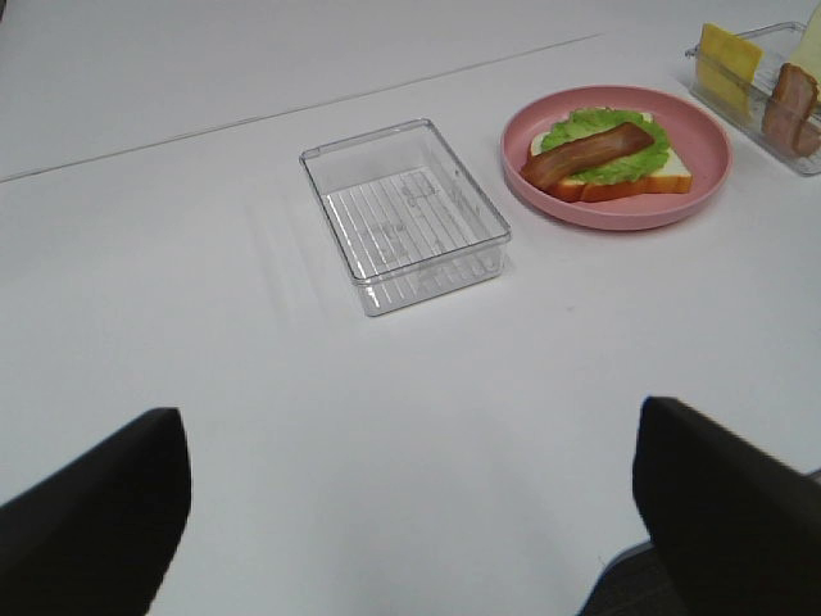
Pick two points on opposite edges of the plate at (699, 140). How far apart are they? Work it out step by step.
Real size: about 20.5 cm
Edges: (503, 158), (731, 158)
Size in the image = 731 - 503 = 228 px
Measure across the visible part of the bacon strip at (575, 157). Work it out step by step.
Real size: about 12.5 cm
Edges: (524, 178), (643, 130)
Size in the image = sqrt((643 - 524)^2 + (178 - 130)^2) = 128 px
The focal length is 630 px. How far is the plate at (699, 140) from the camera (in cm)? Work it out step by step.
Distance = focal length * real size / size in the image = 630 * 20.5 / 228 = 56.6 cm
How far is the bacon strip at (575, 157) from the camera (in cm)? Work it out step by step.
Distance = focal length * real size / size in the image = 630 * 12.5 / 128 = 61.5 cm
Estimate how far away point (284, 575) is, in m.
0.378
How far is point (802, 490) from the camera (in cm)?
8.4
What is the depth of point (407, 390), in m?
0.463
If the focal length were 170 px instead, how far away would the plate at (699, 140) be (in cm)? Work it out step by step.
Distance = focal length * real size / size in the image = 170 * 20.5 / 228 = 15.3 cm
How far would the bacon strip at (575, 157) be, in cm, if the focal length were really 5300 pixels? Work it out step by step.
Distance = focal length * real size / size in the image = 5300 * 12.5 / 128 = 517.6 cm
